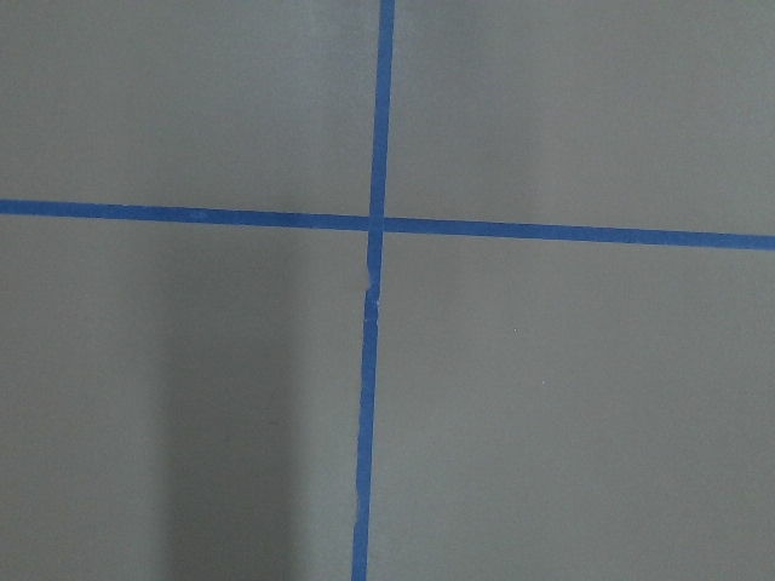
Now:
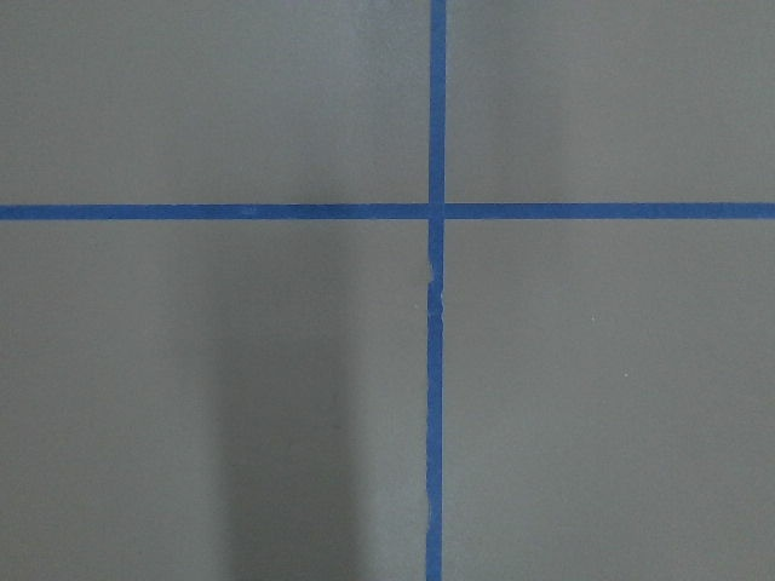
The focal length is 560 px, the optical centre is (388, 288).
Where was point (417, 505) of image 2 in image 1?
[346, 499]
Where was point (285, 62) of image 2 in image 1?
[240, 77]
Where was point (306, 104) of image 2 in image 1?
[259, 118]
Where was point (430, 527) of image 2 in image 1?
[358, 520]
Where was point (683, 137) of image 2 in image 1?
[604, 167]
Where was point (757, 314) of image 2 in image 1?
[664, 331]
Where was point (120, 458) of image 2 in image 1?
[62, 446]
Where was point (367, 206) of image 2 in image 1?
[311, 216]
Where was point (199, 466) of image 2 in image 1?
[139, 456]
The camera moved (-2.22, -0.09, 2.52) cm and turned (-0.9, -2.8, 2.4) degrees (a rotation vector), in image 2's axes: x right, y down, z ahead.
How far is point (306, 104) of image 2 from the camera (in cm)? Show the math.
Same point in image 1: (259, 118)
Lens distortion: small
Without the rotation = (259, 118) rotated by (0.9, 2.8, -2.4) degrees = (280, 115)
Disparity in x = 280 − 306 = -26 px
Pixels from centre = 280 − 388 = -108 px
Depth = (focal length × move right − pixels from centre × move ahead) ÷ disparity = (560 × (-2.22) − (-108) × 2.52) ÷ (-26) = (-1243.2 − (-272.16)) ÷ (-26) = -971.04 ÷ (-26) = 37.3 cm
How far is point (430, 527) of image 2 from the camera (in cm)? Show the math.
Same point in image 1: (358, 520)
Lens distortion: small
Without the rotation = (358, 520) rotated by (0.9, 2.8, -2.4) degrees = (395, 510)
Disparity in x = 395 − 430 = -35 px
Pixels from centre = 395 − 388 = 7 px
Depth = (focal length × move right − pixels from centre × move ahead) ÷ disparity = (560 × (-2.22) − 7 × 2.52) ÷ (-35) = (-1243.2 − 17.64) ÷ (-35) = -1260.84 ÷ (-35) = 36.0 cm
